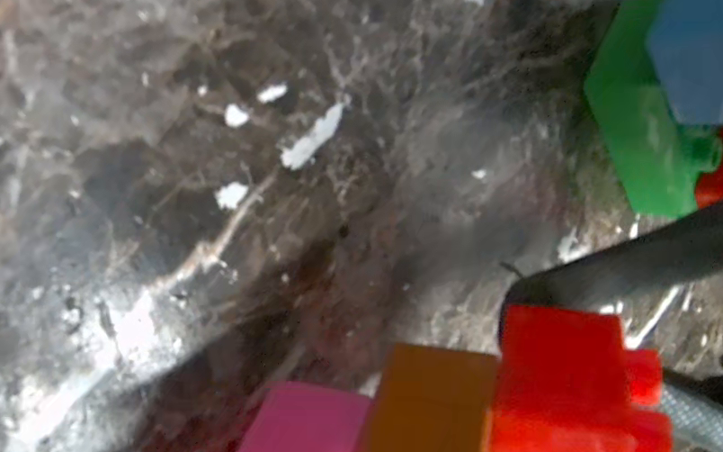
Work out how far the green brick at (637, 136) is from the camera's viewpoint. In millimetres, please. Looks like 214mm.
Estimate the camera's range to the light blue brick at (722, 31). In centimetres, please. 17.4cm, roughly.
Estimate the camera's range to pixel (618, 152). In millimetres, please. Pixel (618, 152) sits about 225mm away.
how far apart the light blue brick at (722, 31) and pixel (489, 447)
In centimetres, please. Around 11.5cm, point to point.
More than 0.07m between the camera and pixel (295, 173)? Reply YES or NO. YES.
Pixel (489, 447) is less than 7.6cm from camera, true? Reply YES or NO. NO.
